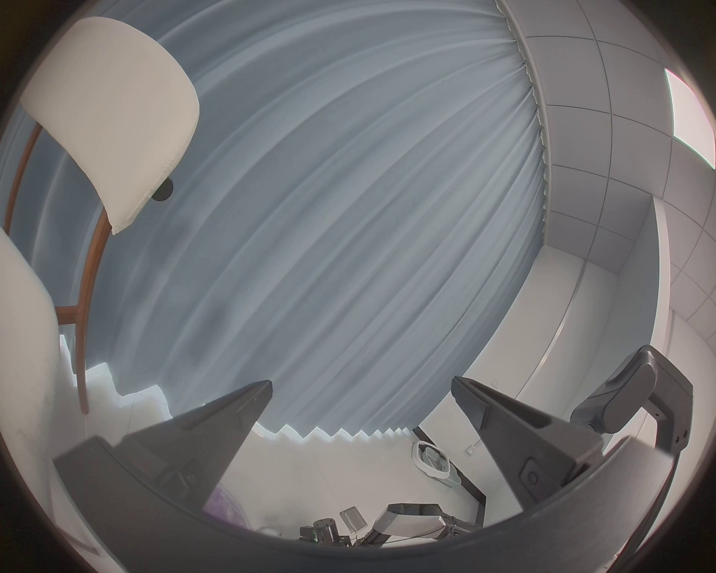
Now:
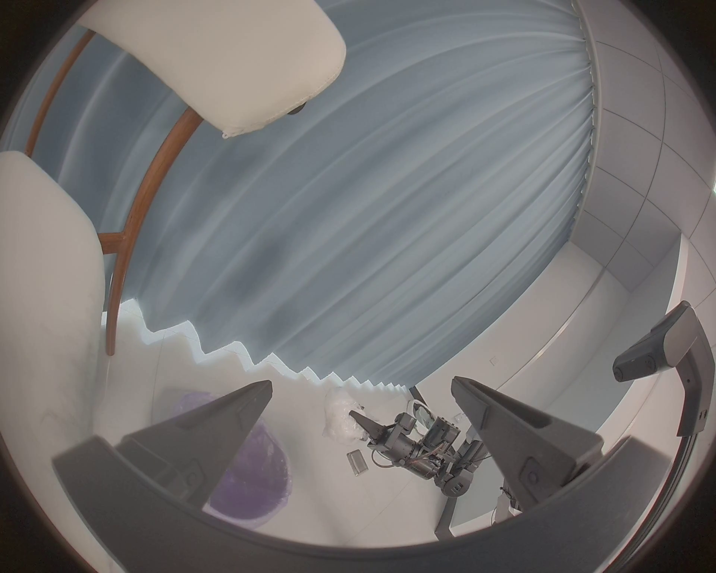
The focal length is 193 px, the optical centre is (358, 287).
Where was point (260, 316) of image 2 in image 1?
[225, 379]
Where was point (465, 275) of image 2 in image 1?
[438, 306]
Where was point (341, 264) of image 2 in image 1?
[294, 319]
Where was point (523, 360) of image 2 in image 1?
[526, 375]
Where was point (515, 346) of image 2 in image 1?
[514, 363]
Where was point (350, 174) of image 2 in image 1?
[281, 229]
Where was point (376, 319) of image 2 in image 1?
[348, 368]
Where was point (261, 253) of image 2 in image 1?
[209, 318]
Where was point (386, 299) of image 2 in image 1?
[352, 347]
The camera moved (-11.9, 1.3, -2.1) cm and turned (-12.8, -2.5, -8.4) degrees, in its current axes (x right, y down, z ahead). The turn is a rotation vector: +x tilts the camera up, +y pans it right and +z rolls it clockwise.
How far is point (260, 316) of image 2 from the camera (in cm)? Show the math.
In image 1: (225, 379)
Lens distortion: too large to triangulate
Depth by eye ≈ 64.4 cm
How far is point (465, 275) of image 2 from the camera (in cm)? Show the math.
In image 1: (438, 306)
Lens distortion: too large to triangulate
Depth by eye ≈ 88.2 cm
